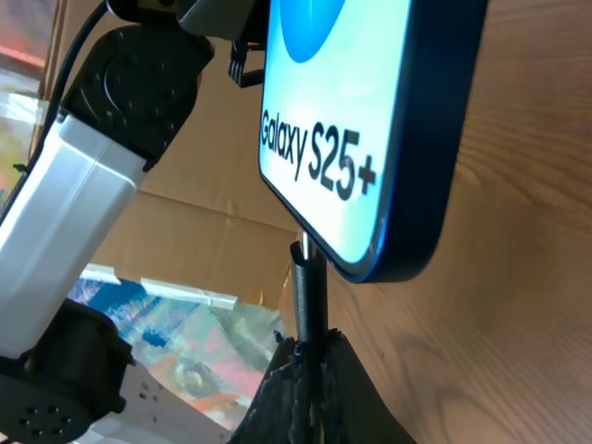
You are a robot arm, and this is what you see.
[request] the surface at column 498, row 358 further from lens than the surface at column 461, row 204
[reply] No
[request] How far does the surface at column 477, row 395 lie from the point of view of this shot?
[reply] 368 mm
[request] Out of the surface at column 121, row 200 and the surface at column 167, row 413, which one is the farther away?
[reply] The surface at column 167, row 413
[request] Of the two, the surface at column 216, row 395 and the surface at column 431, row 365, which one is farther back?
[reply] The surface at column 216, row 395
